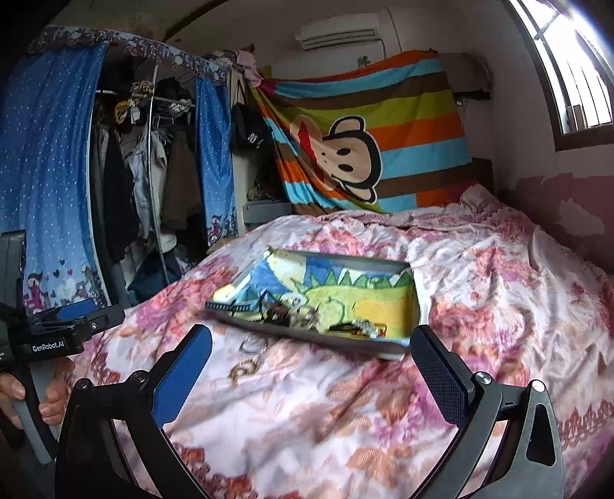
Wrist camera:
Q: Does the point at 354,251 lie farther from the camera than the point at 407,91?
A: no
Q: Can you tell me which is farther away, the point at 325,56 or the point at 279,221?
A: the point at 325,56
Q: What depth would a depth sensor at the camera report for the point at 180,237?
A: 132 cm
Q: depth of the point at 374,104
A: 142 cm
Q: What depth does the camera see the point at 276,72 at?
A: 179 cm
